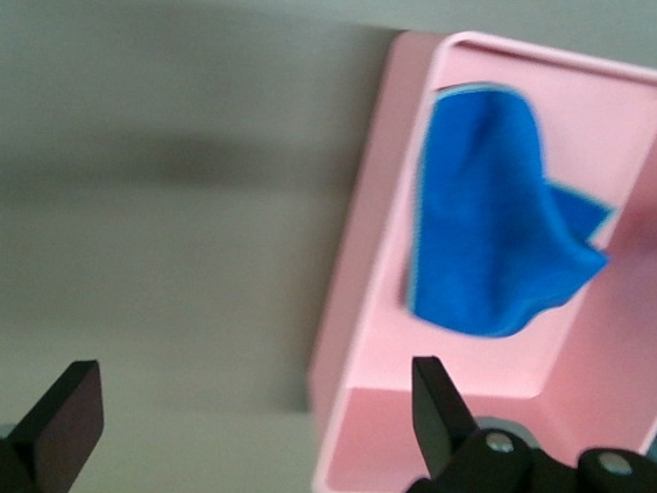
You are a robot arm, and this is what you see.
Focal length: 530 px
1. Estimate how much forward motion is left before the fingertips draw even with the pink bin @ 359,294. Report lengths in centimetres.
approx. 16.8 cm
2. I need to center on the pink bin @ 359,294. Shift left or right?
right
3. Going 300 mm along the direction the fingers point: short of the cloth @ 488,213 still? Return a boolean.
false
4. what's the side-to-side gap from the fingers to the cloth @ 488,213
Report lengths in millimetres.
right by 157 mm
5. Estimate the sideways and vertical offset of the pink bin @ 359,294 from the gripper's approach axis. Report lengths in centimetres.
right by 5.4 cm, down by 3.7 cm
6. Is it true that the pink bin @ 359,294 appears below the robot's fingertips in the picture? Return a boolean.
false
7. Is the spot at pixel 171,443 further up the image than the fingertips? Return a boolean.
false
